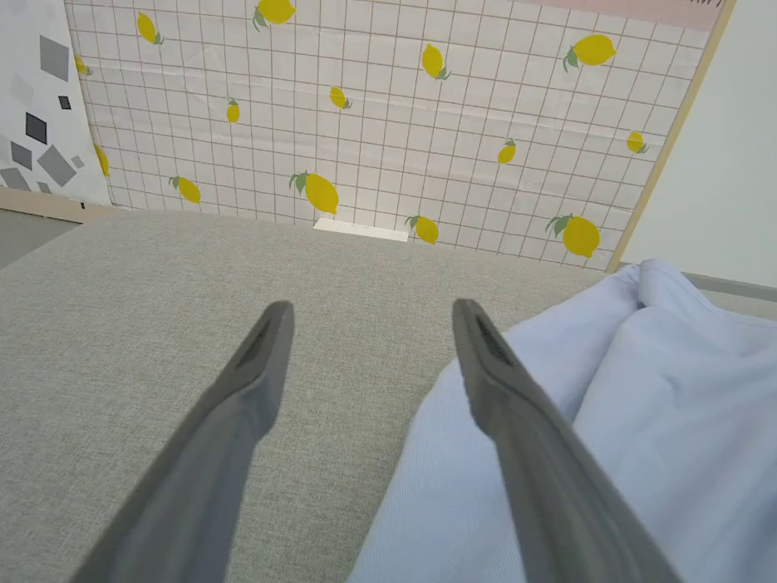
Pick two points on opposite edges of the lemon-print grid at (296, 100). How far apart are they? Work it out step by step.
Actual size ≈ 121.7 cm
Edge pixels: (94, 74), (660, 148)
Size in pixels = √((660 - 94)² + (148 - 74)²) = 571 px
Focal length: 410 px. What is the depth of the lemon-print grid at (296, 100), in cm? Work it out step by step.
Distance = focal length × actual size / size in pixels = 410 × 121.7 / 571 = 87.4 cm
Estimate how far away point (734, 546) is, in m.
0.17
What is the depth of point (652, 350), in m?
0.27
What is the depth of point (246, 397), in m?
0.08
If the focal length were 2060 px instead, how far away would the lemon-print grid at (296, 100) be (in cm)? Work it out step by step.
Distance = focal length × actual size / size in pixels = 2060 × 121.7 / 571 = 439.1 cm
